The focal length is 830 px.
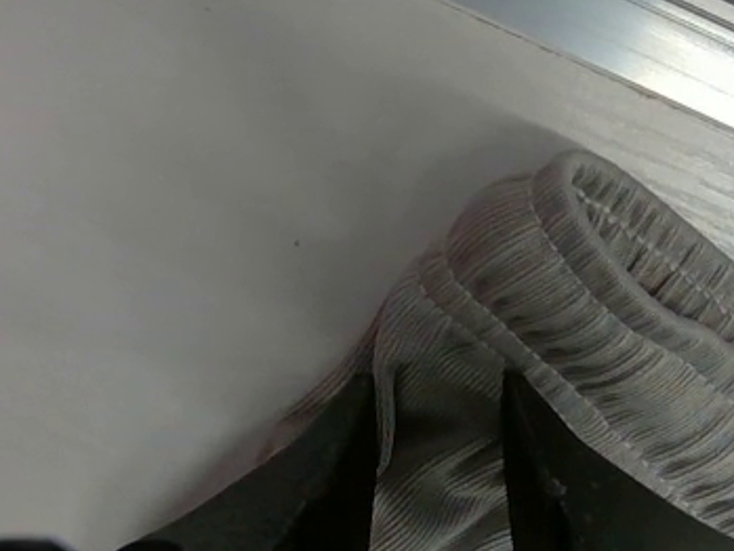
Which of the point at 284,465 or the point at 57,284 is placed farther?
the point at 57,284

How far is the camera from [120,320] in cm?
16.1

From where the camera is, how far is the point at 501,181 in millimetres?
144

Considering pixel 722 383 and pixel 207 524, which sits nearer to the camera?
pixel 207 524

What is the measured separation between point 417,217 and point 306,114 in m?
0.03

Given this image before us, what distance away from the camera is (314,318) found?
6.09 inches

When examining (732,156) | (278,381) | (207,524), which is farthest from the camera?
(278,381)

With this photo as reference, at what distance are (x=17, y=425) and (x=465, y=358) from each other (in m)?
0.09

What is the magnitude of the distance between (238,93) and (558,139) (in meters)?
0.06

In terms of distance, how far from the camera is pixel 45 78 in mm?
153

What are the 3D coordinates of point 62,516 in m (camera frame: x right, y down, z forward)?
(-0.061, 0.049, 0.171)

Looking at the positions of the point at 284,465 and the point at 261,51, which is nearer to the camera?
the point at 284,465

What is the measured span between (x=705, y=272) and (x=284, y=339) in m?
0.08

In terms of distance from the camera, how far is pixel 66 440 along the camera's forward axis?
16.8 centimetres

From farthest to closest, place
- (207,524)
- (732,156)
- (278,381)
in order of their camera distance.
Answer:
(278,381)
(732,156)
(207,524)

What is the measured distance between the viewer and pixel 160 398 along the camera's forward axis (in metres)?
0.16

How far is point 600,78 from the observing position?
5.45 inches

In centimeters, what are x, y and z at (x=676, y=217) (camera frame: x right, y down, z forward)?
(5.4, -1.0, 13.8)

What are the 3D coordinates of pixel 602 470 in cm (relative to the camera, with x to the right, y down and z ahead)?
(2.9, 2.4, 9.7)

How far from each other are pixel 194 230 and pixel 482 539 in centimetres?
7.9

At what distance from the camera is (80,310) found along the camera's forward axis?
0.16 meters

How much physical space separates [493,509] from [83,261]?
90 mm

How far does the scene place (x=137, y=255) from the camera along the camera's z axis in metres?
0.16
